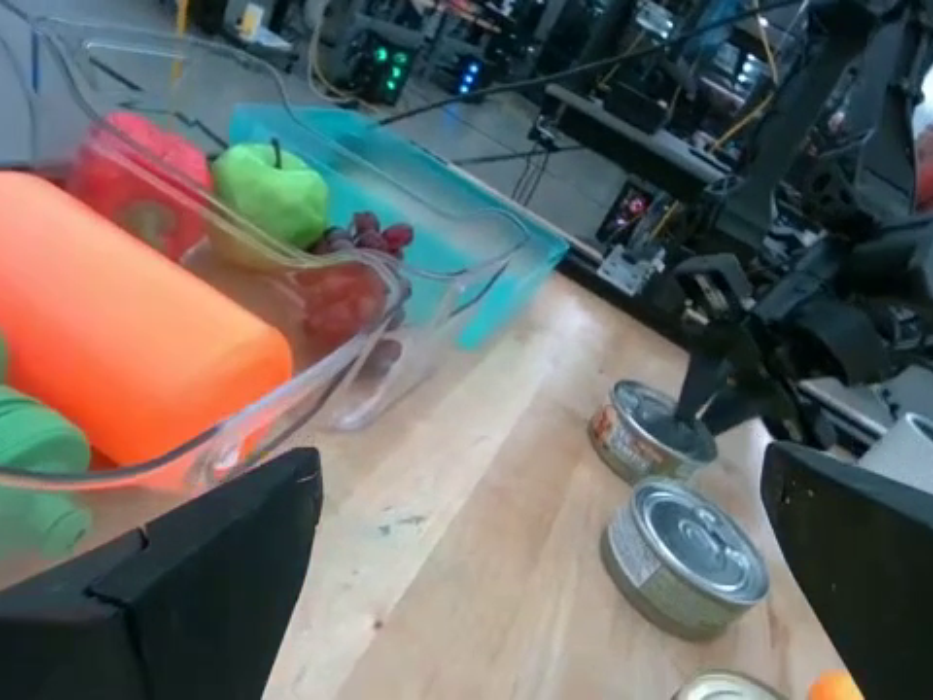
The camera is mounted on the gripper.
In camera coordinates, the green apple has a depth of 38 centimeters.
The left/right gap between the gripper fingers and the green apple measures 14 centimeters left.
